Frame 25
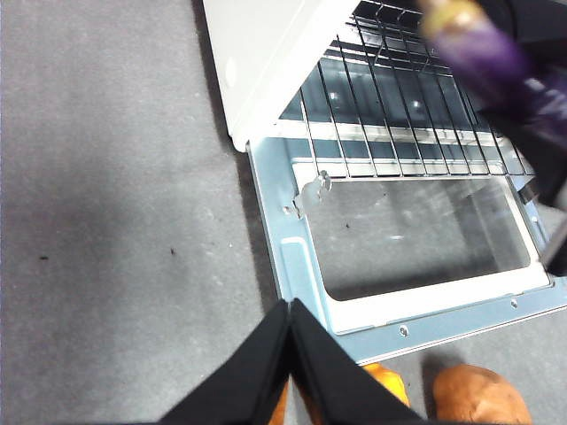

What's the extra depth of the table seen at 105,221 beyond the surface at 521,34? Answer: 0.048 m
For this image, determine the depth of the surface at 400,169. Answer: 0.348 m
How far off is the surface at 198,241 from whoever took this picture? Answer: 0.284 m
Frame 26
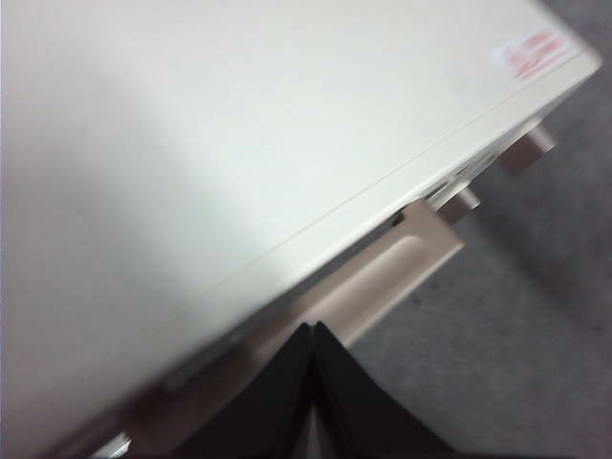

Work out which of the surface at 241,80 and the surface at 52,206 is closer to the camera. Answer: The surface at 52,206
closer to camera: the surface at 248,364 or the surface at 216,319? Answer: The surface at 216,319
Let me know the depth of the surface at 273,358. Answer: 0.099 m
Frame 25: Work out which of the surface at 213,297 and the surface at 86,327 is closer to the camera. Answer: The surface at 86,327
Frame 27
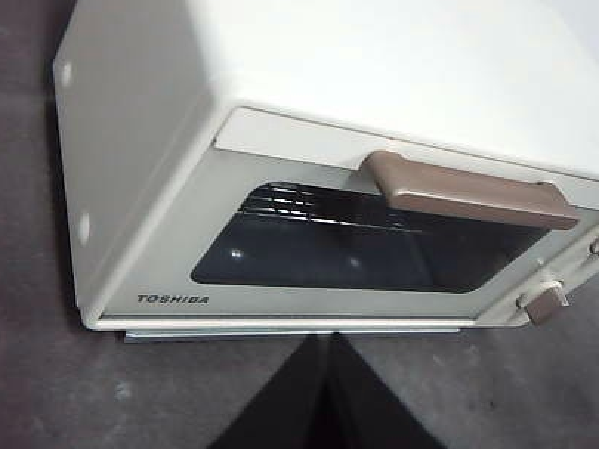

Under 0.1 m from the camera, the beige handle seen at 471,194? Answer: No
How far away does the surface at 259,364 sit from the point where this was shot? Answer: 0.440 m
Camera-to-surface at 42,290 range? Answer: 0.395 m
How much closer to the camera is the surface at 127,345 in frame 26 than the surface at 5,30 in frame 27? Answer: 0.406 m
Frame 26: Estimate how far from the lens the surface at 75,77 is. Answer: 0.129 m
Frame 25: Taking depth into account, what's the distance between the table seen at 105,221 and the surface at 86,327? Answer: 0.067 m
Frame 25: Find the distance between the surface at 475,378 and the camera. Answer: 0.291 m
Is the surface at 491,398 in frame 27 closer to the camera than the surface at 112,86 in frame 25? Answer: No
